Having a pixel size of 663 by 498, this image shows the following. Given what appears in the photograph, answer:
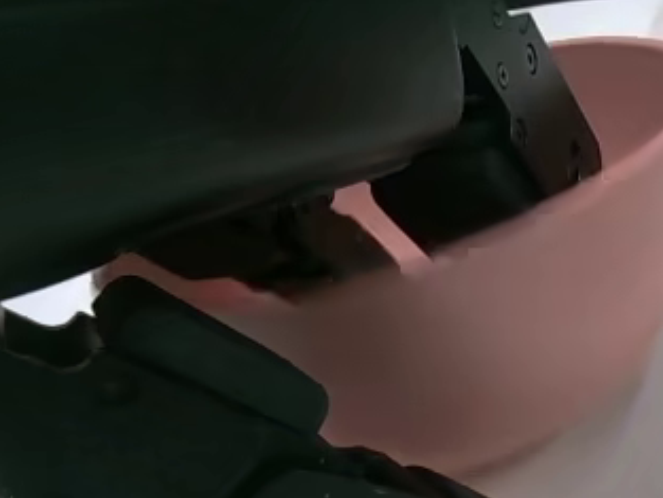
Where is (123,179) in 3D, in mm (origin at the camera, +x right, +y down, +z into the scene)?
(-15, -5, 66)

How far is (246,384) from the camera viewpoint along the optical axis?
92 mm

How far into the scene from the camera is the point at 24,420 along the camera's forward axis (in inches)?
3.09

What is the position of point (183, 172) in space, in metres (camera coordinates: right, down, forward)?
(-0.011, -0.006, 0.068)

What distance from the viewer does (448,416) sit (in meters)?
0.13

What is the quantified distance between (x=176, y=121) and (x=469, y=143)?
2.22 inches

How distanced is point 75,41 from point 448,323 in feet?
0.23

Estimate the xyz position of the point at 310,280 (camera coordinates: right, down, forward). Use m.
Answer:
(-0.003, 0.005, 0.119)

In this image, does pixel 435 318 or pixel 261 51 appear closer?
pixel 261 51

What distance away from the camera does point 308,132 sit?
7.5 cm

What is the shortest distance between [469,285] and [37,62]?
0.221 feet

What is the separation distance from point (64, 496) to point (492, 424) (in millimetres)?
70

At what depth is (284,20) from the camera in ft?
0.24

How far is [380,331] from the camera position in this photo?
11.7cm

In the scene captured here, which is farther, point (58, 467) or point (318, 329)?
point (318, 329)

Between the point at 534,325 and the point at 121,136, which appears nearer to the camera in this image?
the point at 121,136

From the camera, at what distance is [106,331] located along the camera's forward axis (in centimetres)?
8.7

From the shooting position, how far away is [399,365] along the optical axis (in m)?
0.12

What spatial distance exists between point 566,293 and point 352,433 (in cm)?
4.0

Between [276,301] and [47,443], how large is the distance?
4.5 centimetres

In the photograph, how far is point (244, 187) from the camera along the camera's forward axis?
0.07 meters
